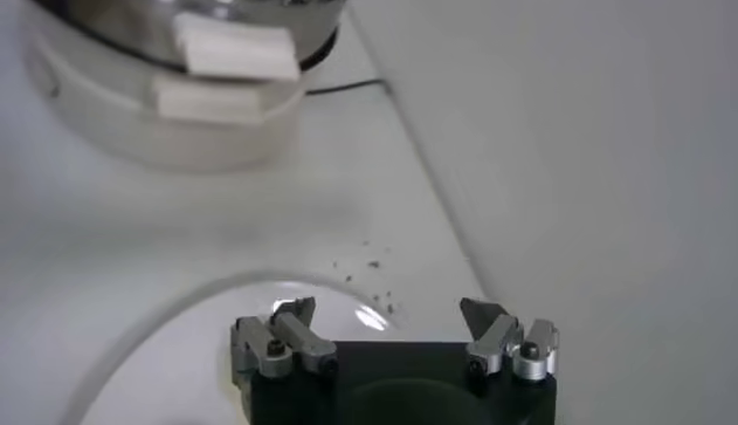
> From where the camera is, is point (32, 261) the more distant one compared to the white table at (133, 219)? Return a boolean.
False
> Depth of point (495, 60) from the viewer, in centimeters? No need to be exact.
Roughly 50 centimeters from the viewpoint.
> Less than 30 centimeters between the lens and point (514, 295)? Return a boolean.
False
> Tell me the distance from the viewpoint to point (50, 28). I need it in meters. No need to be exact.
About 0.29 meters.
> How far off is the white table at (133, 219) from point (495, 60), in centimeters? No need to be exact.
46 centimeters or so.
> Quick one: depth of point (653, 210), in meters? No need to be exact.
Maybe 0.37 meters.
